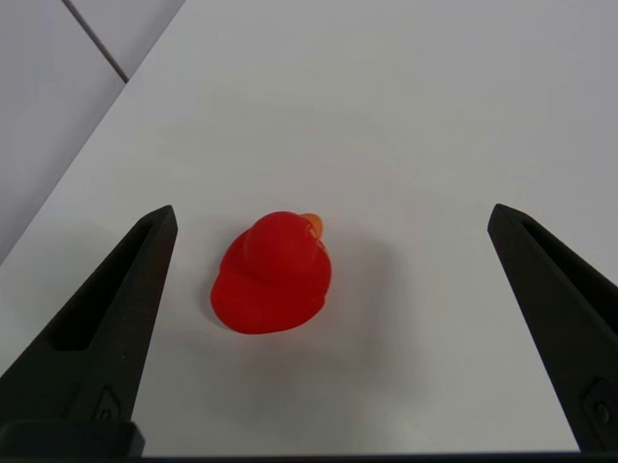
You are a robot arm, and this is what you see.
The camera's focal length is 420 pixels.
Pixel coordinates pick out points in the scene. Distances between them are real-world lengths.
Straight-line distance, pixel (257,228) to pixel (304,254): 0.019 metres.
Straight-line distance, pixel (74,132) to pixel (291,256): 0.167 metres.
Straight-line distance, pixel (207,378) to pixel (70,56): 0.178 metres.
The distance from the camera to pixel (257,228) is 0.150 metres.
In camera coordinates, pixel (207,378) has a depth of 0.172 metres.
